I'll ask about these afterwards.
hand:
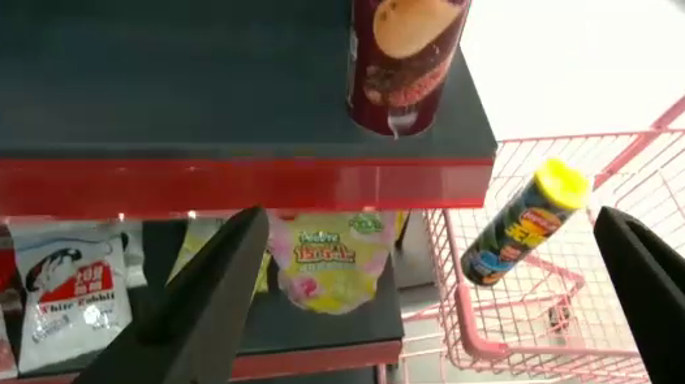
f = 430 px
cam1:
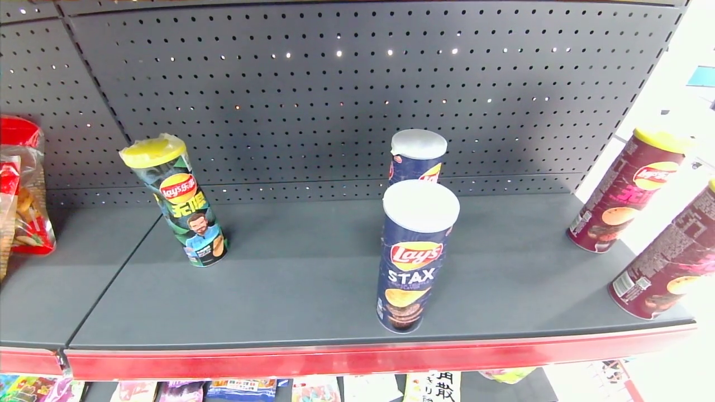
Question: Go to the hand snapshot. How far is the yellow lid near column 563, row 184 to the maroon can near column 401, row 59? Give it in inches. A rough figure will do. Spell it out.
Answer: Eleven inches.

